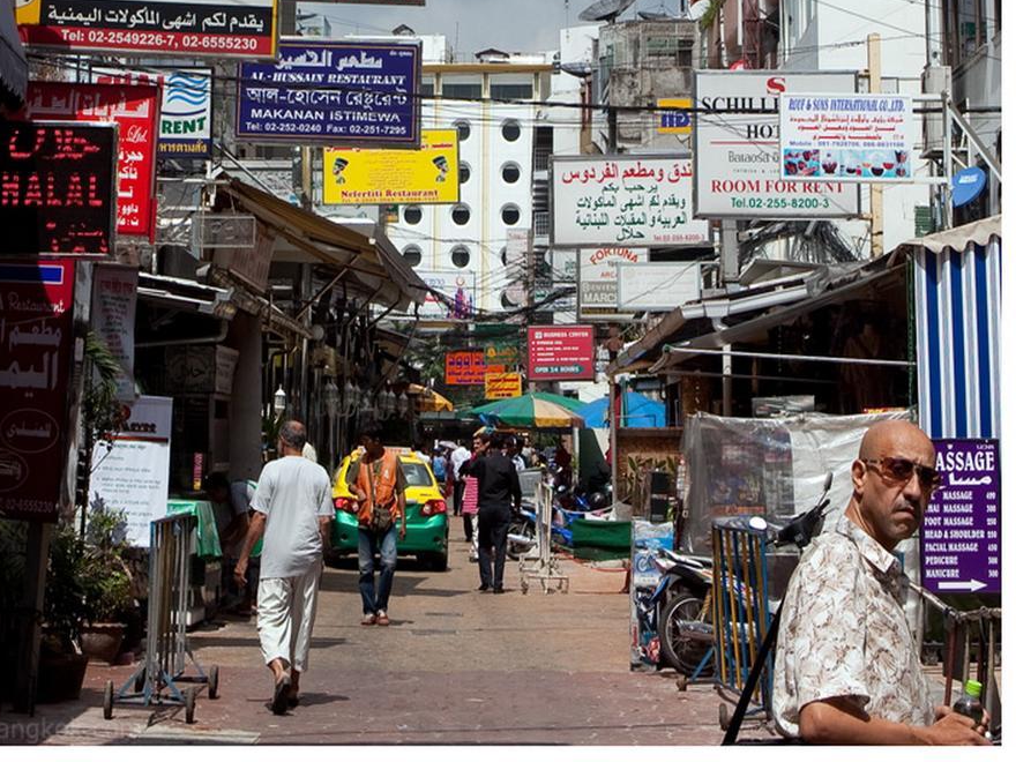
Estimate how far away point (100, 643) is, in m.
11.422
